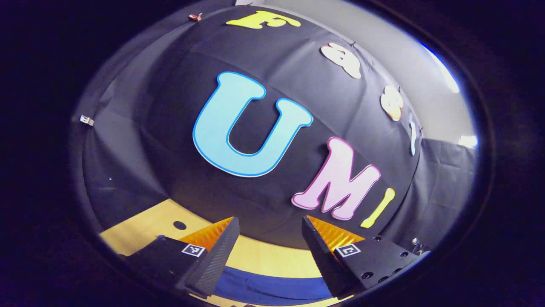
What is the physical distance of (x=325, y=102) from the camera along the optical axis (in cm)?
41.5

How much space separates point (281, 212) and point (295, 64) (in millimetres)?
633

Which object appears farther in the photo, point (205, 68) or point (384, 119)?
point (384, 119)

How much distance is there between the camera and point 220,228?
104 millimetres

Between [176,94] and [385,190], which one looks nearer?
[176,94]

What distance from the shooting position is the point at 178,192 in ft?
1.458

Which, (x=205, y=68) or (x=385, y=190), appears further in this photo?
(x=385, y=190)

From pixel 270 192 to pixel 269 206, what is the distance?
0.070 m

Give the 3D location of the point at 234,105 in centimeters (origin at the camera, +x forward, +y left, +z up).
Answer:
(37.2, 11.4, 17.0)

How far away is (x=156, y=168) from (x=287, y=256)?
0.769 meters

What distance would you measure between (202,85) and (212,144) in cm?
23.2

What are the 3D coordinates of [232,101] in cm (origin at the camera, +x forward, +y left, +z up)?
(36.8, 12.2, 18.6)

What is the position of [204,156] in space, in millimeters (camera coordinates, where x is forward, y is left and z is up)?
(395, 217, -2)

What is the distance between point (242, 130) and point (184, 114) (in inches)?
8.53

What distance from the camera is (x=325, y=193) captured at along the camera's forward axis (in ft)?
1.498

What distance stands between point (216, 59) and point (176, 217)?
2.384 ft

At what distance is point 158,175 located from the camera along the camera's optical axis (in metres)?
0.420

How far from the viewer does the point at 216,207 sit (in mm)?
458

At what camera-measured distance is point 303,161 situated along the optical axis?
1.418 feet

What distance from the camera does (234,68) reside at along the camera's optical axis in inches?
13.96

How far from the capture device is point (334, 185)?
0.454 metres
